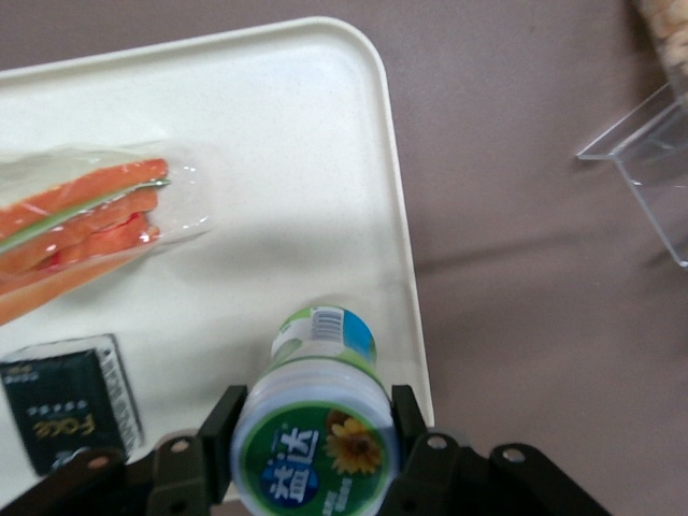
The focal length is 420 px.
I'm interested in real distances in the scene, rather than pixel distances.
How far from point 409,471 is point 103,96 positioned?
0.767 ft

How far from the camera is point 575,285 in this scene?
0.826ft

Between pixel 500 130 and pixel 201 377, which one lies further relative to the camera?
pixel 201 377

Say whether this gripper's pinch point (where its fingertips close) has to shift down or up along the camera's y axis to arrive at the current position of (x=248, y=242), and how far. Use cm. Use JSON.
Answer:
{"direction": "up", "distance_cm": 6.3}

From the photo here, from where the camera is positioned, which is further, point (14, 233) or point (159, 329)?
point (159, 329)

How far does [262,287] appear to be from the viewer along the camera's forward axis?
0.800ft

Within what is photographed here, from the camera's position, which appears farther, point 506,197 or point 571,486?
point 506,197

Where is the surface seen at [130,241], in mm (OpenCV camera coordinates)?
(-113, -9, 213)

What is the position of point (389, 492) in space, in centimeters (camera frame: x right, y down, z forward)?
(0.8, 4.6, 8.0)

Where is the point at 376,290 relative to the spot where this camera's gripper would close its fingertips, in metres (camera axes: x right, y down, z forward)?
(0.026, -0.034, 0.091)

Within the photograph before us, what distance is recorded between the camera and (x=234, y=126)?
0.224 meters

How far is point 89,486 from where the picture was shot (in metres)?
0.091

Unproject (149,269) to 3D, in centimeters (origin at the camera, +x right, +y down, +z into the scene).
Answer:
(-11.5, 0.6, 23.9)

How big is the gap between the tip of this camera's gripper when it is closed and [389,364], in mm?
108

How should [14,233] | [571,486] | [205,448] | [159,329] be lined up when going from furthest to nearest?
[159,329], [14,233], [205,448], [571,486]

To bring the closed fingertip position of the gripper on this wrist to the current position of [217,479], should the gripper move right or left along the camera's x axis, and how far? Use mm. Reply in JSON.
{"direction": "left", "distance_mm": 26}

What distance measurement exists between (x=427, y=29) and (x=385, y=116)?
0.168 feet

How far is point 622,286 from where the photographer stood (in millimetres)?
253

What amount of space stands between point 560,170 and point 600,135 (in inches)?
1.10

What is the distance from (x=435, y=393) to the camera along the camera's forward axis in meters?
0.265

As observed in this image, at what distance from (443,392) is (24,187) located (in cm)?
24.5

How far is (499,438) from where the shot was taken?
273 mm

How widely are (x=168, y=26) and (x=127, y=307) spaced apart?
158mm

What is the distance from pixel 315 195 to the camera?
233 millimetres

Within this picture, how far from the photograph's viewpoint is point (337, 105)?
0.223 m

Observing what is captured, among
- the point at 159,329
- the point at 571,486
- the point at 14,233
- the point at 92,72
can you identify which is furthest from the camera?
the point at 159,329

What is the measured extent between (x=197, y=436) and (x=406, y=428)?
0.057m
